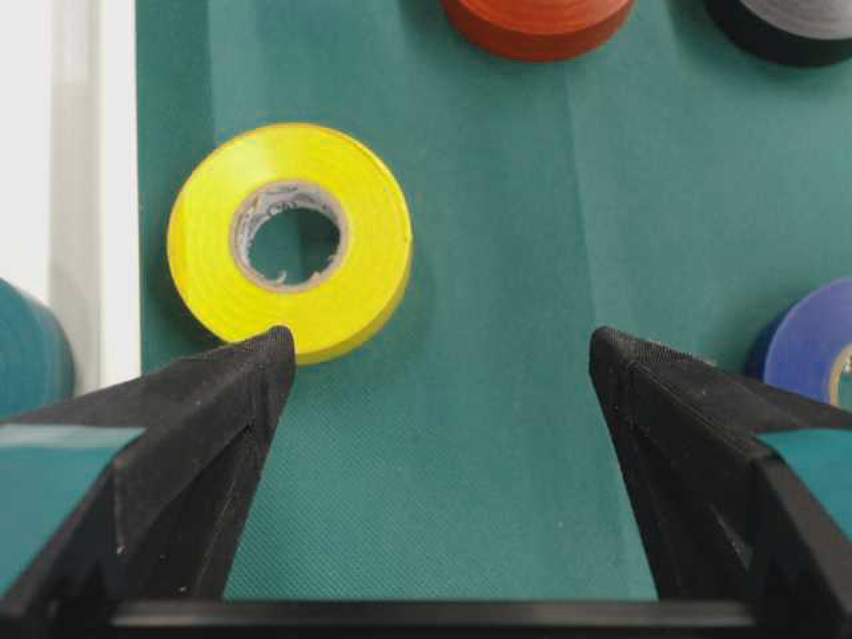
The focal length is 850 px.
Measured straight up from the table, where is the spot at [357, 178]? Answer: 1.8 centimetres
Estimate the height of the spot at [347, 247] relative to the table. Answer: 1.8 centimetres
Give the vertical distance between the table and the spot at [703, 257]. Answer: 0.0 centimetres
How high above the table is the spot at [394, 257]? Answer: 1.8 centimetres
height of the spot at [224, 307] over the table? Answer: 1.7 centimetres
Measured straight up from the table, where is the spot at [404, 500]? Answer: 0.0 centimetres
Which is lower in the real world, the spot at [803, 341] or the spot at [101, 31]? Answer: the spot at [803, 341]
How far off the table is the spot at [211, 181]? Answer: 1.8 centimetres
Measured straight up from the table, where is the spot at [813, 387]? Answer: 1.6 centimetres
